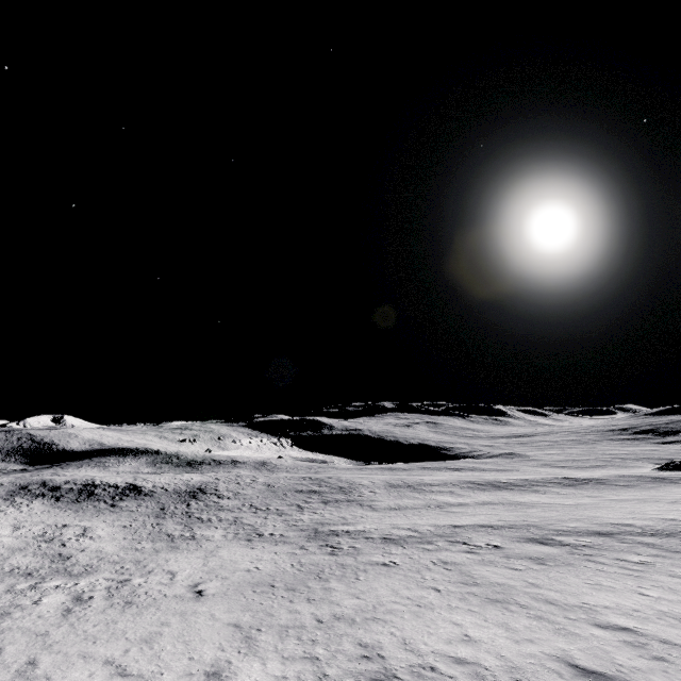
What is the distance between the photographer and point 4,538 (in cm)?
2642

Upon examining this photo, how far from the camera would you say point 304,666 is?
802 cm

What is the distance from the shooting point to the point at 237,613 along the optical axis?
38.0ft

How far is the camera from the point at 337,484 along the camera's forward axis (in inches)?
1989

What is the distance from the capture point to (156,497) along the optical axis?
140ft

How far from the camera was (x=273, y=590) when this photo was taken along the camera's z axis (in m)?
13.7

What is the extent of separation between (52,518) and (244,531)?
21.2 metres

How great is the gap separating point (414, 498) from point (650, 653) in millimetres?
34773

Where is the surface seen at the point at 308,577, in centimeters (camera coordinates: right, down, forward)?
(-143, 1041, 1498)

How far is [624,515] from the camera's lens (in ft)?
77.4

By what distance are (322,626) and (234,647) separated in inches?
99.6

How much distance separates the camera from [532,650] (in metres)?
8.12

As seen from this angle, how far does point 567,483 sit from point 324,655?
50762 millimetres

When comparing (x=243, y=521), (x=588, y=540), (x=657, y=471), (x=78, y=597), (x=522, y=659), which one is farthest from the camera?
(x=657, y=471)

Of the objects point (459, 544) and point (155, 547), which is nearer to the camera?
point (459, 544)

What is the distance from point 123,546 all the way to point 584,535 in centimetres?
3034

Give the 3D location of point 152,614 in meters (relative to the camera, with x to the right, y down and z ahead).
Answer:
(-6.62, 9.66, 12.00)

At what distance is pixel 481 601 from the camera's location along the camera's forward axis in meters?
11.1

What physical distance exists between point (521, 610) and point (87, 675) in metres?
11.7

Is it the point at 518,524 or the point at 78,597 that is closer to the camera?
the point at 78,597

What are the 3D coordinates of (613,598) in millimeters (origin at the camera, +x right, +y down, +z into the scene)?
(8579, 8111, 10703)

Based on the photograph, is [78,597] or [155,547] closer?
[78,597]

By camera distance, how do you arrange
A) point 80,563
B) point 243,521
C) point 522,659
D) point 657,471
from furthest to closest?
1. point 657,471
2. point 243,521
3. point 80,563
4. point 522,659
